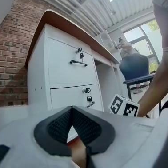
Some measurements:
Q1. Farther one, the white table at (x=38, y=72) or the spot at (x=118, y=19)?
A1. the spot at (x=118, y=19)

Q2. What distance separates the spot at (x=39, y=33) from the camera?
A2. 8.6 inches

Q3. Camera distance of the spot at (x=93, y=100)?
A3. 13.7 inches

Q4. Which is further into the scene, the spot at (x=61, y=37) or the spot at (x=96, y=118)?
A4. the spot at (x=61, y=37)

